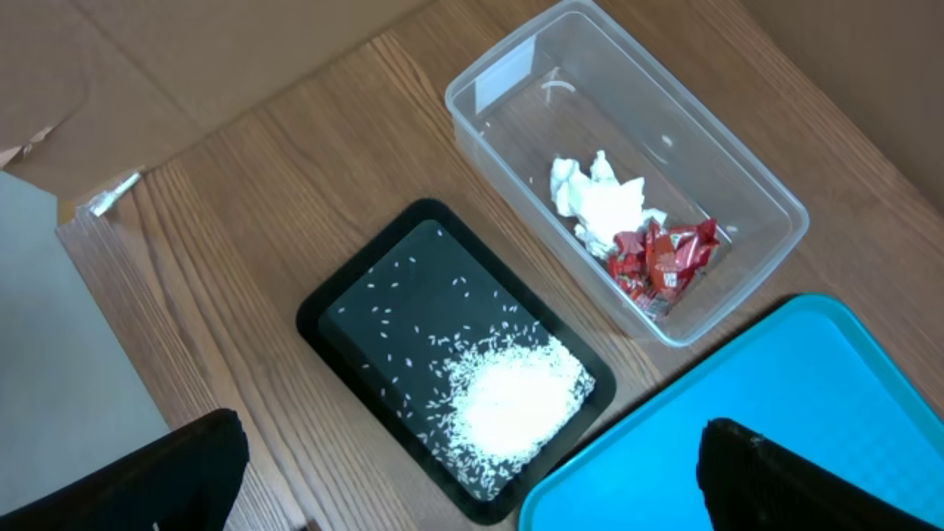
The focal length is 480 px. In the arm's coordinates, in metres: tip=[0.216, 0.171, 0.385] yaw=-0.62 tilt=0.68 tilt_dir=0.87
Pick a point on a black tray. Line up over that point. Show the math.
Black tray: at (457, 289)
Spot straight below the gripper: (448, 389)
Error right in the picture ≈ 0.008 m
Error up in the picture ≈ 0.100 m
Picture right, in the arm's axes = (cos(yaw), sin(yaw)) = (cos(-0.62), sin(-0.62)) = (0.814, -0.581)
Picture up, in the arm's axes = (-sin(yaw), cos(yaw)) = (0.581, 0.814)
Move = error right × picture right + error up × picture up = 0.008 × (0.814, -0.581) + 0.100 × (0.581, 0.814) = (0.065, 0.077) m
New position = tip + move = (0.216, 0.171) + (0.065, 0.077) = (0.281, 0.248) m
Length of the move = √(0.065² + 0.077²) = 0.101 m
Lined up before moving (within 0.02 m)? 0.101 ≥ 0.02, so no
